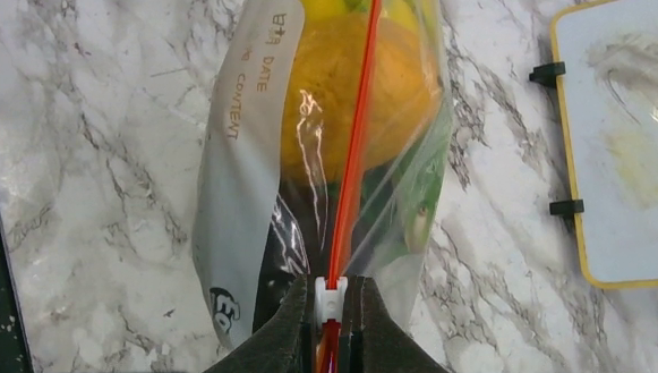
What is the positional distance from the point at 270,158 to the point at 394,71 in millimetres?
58

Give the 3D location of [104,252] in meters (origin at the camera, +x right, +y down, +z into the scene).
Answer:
(-0.165, 0.049, 0.369)

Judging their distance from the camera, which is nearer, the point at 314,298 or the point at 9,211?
the point at 314,298

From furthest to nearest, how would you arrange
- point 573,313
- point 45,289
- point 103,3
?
point 573,313, point 103,3, point 45,289

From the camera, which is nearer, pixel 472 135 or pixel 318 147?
pixel 318 147

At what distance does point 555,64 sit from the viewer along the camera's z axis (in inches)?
19.61

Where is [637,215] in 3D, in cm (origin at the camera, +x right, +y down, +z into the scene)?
(28.8, 2.7, 43.8)

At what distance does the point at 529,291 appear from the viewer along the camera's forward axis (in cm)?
45.6

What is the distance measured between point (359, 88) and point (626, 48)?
44.0 cm

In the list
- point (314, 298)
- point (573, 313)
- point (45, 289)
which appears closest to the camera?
point (314, 298)

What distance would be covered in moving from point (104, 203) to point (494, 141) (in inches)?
14.18

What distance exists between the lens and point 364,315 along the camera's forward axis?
105mm

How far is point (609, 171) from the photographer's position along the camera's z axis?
460 millimetres

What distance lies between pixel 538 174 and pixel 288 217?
409mm

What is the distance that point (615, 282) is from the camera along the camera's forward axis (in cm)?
43.2

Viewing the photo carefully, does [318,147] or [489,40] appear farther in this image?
[489,40]

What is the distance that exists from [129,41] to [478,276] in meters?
0.364

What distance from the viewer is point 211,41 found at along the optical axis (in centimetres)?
44.0

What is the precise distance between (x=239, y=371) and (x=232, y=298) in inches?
3.70

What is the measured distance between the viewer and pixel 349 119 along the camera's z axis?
0.168 m

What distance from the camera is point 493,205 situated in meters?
0.472

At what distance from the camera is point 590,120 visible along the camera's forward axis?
0.481m

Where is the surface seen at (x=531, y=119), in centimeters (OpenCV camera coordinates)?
(21.6, -7.1, 51.5)
